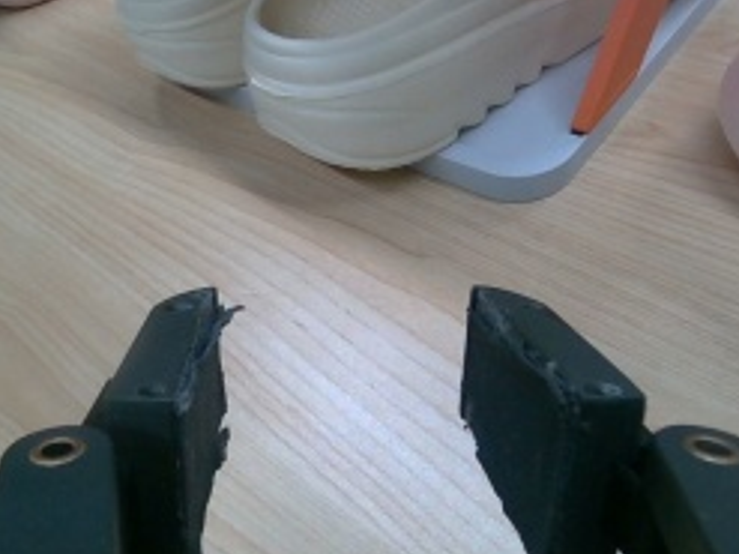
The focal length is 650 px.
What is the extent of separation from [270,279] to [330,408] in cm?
6.1

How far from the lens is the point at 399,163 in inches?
9.61

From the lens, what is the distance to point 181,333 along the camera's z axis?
0.281 ft

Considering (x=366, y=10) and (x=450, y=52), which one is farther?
(x=366, y=10)

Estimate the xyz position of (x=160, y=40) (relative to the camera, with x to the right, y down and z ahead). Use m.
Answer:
(-0.093, -0.105, 0.282)

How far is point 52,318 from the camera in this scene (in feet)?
0.81

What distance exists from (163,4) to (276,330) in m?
0.15

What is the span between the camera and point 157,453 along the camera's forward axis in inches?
2.73

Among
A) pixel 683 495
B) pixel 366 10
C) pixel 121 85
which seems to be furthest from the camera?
pixel 121 85

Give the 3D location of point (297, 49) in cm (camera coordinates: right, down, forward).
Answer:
(-2.4, -7.5, 21.7)

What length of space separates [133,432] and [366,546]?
123 mm

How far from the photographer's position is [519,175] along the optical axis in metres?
0.24

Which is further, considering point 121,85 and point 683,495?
point 121,85

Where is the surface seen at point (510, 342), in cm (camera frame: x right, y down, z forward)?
(1.8, 0.9, 8.9)

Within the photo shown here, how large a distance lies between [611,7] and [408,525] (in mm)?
215

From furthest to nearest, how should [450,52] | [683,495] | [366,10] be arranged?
[366,10] > [450,52] > [683,495]

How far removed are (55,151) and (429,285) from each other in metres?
0.22

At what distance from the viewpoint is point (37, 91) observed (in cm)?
36.7

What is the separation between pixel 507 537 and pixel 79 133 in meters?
0.28

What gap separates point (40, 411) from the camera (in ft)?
0.72

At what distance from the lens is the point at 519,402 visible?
86 millimetres

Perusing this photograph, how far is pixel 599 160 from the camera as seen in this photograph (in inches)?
10.00

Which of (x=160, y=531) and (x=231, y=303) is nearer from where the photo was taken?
(x=160, y=531)
